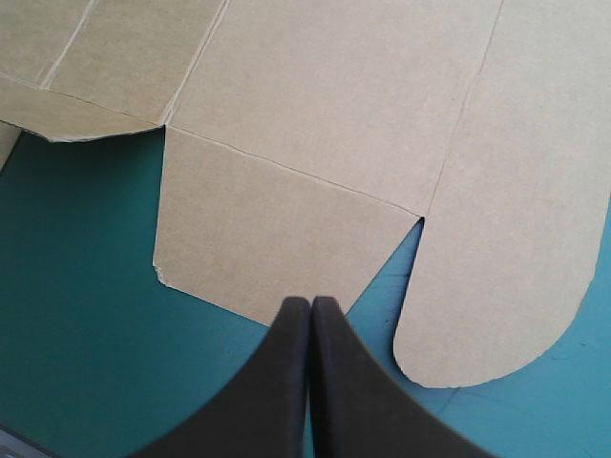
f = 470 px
How far is the rounded panel at x=516, y=239 located from the point at x=489, y=114, in cm? No need to be exact. Tell me briefly.
Roughly 8 centimetres.
I want to know how far the point at x=605, y=220 is from the point at x=471, y=191. Give it in cm. No need to be exact. Tell me briefly.
~8 centimetres
Calculate the distance from the point at x=354, y=320 to the point at x=362, y=38. Give it in cm. No need to be exact. Tell me briefly.
That's roughly 19 centimetres.
